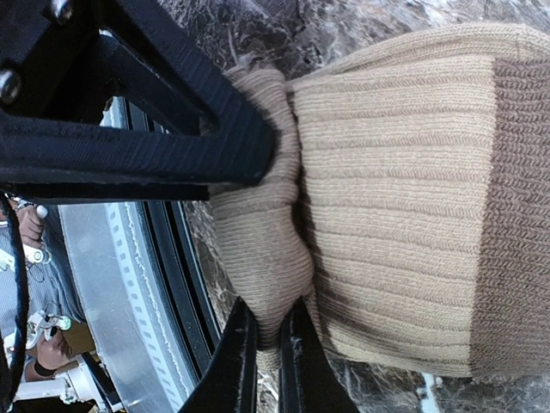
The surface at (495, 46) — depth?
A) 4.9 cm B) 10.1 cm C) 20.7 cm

A) 4.9 cm

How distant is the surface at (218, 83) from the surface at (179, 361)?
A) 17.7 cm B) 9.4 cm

A) 17.7 cm

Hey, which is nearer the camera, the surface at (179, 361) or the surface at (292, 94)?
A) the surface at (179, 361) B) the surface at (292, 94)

B) the surface at (292, 94)

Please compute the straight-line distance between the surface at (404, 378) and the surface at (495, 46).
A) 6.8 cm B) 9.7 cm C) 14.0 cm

B) 9.7 cm

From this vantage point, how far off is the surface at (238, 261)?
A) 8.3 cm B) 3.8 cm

A) 8.3 cm

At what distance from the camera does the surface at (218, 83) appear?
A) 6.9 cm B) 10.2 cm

A) 6.9 cm

